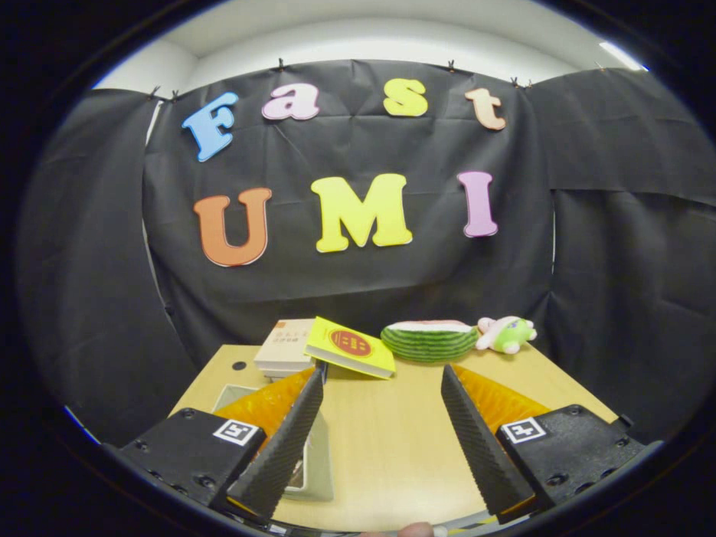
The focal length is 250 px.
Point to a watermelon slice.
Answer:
(429, 341)

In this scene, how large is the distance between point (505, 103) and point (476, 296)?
1.059 meters

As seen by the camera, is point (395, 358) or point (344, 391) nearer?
point (344, 391)

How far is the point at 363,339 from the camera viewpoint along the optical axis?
0.758m

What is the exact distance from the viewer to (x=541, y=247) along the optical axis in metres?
0.909

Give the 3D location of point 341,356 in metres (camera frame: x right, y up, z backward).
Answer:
(-0.046, -0.265, -0.626)

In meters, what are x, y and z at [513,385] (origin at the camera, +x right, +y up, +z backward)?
(0.401, -0.354, -0.498)

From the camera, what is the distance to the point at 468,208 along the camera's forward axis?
34.76 inches

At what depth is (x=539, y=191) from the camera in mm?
848

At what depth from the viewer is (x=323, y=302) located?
0.942m

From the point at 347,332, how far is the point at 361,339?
0.168 feet

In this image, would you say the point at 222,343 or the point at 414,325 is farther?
the point at 222,343

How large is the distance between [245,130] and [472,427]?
1117 millimetres

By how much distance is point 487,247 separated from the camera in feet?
3.044

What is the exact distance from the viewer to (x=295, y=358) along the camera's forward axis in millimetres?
608

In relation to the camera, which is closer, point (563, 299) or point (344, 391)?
point (344, 391)

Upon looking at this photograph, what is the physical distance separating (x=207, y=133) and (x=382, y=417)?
50.89 inches

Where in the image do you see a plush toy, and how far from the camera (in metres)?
(507, 334), 0.627 metres

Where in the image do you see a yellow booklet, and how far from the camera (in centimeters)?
(350, 347), 67.8 centimeters

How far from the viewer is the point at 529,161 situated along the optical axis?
2.702 ft

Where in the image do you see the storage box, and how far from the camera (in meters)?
(316,458), 0.305 meters
